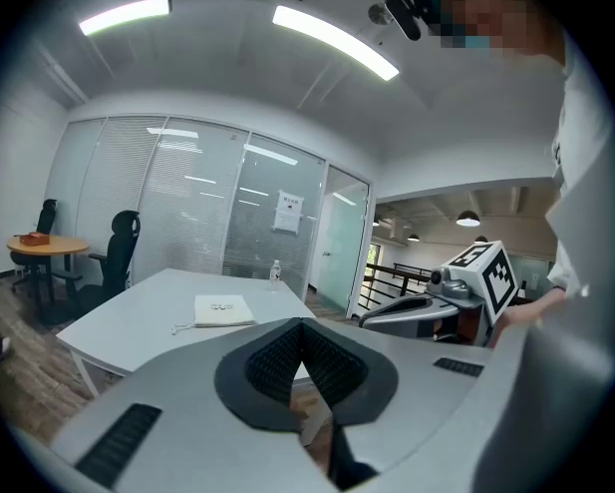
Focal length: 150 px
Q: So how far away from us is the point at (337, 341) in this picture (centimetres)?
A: ~7.0 centimetres
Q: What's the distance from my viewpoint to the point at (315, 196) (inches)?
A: ~77.7 inches
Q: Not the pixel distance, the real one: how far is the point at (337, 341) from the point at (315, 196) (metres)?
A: ~2.042 metres
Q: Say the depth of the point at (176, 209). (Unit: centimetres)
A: ~127.1 centimetres
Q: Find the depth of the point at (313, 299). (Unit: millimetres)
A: ~2964 millimetres
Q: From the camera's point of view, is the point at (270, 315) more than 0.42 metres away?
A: yes
